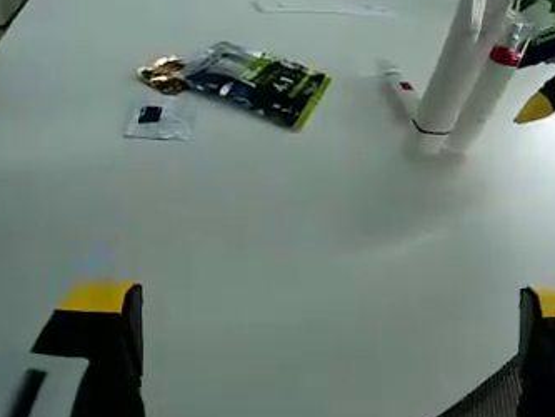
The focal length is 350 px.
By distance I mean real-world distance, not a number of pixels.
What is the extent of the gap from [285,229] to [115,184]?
0.143 m

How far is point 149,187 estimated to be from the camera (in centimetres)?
27.2

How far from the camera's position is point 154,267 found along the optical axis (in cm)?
23.3

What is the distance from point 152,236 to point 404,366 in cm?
19.4

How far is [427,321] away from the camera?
0.228 meters

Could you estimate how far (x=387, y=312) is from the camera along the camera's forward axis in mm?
231

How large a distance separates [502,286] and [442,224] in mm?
78

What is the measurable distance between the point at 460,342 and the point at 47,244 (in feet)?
1.009

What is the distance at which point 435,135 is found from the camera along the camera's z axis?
1.012 ft

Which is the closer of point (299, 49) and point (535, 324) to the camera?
point (535, 324)

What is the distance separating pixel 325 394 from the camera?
19.5 centimetres

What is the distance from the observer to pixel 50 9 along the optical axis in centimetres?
44.8

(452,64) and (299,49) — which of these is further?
(299,49)

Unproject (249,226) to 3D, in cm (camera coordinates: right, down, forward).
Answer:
(-2.1, 1.3, 26.4)

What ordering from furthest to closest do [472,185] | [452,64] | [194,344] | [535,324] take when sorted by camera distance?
[472,185] > [452,64] > [194,344] > [535,324]

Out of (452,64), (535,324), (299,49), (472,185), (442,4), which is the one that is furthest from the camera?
(442,4)

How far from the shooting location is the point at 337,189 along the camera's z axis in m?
0.296

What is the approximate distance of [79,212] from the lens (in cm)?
24.7

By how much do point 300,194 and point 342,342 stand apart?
12.5 cm

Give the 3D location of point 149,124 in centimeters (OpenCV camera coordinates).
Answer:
(-12.5, -7.4, 31.4)

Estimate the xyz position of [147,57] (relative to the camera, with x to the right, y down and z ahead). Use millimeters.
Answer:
(-167, -175, 385)

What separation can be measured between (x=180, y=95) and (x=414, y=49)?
0.389 meters

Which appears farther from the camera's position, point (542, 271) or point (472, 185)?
point (472, 185)
